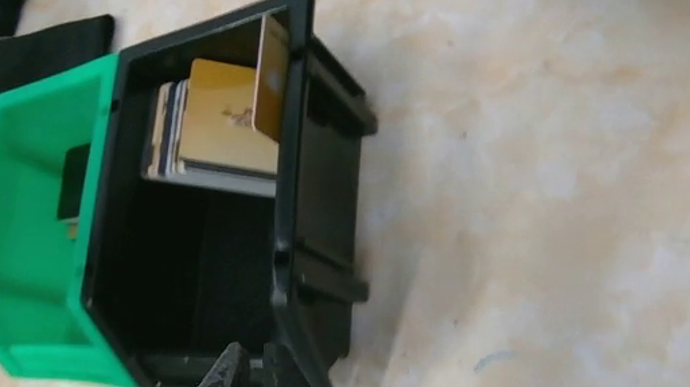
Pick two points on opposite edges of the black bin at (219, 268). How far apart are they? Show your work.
Physical span ≈ 13.1 cm
Opposite edges: (104, 177), (357, 196)
Apparent span = √((357 − 104)² + (196 − 177)²) = 254 px
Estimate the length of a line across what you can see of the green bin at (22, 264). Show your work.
Physical span ≈ 18.1 cm
Opposite edges: (31, 84), (46, 376)
Apparent span = √((46 − 31)² + (376 − 84)²) = 292 px
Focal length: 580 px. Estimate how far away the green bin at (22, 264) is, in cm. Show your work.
Depth = focal length × physical span ÷ apparent span = 580 × 18.1 ÷ 292 = 36.0 cm
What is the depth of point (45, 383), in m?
0.41
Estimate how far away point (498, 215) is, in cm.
26.3
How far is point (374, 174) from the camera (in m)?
0.30
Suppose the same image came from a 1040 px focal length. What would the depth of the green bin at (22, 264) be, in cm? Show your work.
Depth = focal length × physical span ÷ apparent span = 1040 × 18.1 ÷ 292 = 64.5 cm
